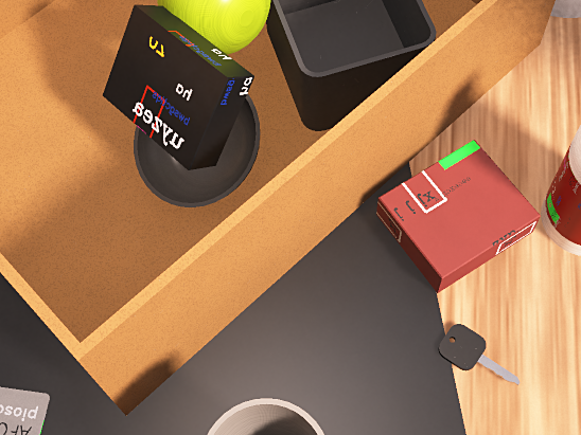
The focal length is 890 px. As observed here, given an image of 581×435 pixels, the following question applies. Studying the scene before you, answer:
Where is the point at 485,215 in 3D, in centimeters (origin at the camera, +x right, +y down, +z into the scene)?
(12.6, -0.1, 57.9)

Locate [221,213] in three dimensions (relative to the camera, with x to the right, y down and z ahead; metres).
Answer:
(-0.048, -0.003, 0.613)

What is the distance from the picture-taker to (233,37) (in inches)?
23.05

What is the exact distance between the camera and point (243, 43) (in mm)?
598

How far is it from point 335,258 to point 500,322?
115mm

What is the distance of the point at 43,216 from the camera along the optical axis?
24.31 inches

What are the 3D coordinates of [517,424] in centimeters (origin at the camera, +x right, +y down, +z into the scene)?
(13.9, 12.7, 54.9)

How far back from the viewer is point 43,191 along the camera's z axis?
626mm

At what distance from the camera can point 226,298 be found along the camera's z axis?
547 millimetres

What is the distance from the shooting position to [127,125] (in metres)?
0.647

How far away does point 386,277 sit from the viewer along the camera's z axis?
592mm

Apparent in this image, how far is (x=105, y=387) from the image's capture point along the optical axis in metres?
0.502

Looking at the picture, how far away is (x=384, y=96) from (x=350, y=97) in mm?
101

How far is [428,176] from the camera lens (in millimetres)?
592
